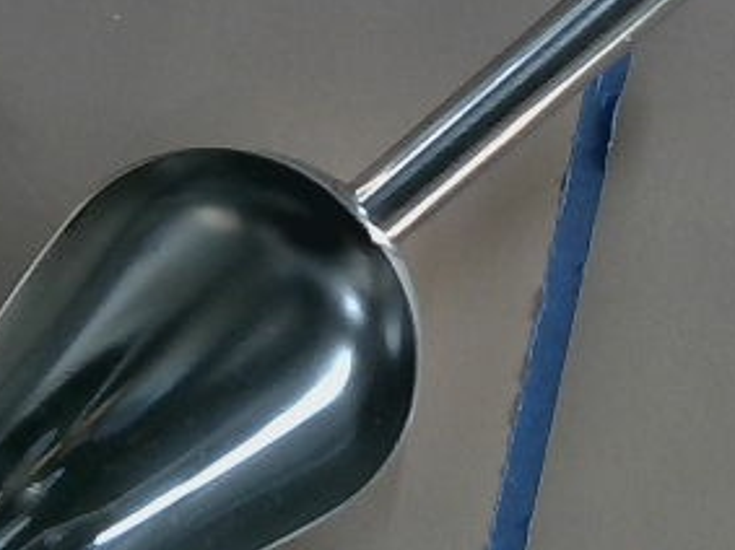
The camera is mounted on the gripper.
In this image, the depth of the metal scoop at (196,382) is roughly 30.1 centimetres.
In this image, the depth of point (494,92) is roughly 27.4 centimetres.
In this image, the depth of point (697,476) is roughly 32.5 centimetres.
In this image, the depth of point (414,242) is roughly 32.7 centimetres.
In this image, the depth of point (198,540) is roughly 30.9 centimetres.
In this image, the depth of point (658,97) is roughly 32.0 centimetres.
